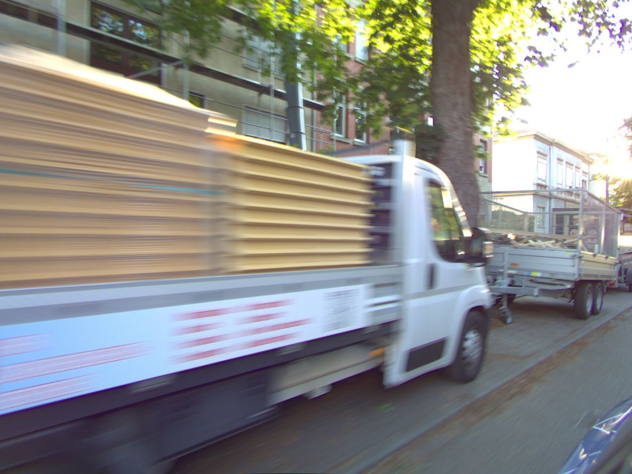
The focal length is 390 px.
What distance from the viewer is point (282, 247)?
2.08 meters

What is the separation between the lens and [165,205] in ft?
5.48

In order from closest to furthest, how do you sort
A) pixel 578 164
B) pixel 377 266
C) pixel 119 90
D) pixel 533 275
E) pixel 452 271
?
pixel 119 90, pixel 377 266, pixel 452 271, pixel 533 275, pixel 578 164

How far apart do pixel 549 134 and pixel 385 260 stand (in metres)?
37.9

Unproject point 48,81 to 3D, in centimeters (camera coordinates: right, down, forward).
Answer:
(-98, -55, 137)

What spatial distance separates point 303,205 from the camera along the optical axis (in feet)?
7.63

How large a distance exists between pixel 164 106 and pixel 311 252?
1151mm

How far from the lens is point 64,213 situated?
4.68 ft

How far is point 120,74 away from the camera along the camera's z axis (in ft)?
5.15

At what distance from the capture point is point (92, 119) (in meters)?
1.50

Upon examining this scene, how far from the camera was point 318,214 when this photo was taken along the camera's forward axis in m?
2.49

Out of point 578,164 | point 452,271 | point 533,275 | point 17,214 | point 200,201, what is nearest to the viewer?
point 17,214

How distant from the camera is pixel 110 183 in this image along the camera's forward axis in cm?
153

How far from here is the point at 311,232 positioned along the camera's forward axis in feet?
7.92

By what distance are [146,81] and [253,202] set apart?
28.2 inches

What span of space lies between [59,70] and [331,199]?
1.64 metres

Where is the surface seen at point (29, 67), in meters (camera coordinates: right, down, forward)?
(-1.03, -0.59, 1.34)

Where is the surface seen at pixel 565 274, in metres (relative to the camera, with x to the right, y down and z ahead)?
(4.04, 0.58, 6.67)

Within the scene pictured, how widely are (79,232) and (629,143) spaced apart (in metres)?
35.0

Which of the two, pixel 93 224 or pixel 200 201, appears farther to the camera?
pixel 200 201

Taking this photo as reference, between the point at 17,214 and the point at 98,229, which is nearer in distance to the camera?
the point at 17,214

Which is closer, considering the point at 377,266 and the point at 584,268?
the point at 377,266

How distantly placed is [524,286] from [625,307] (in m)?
3.06
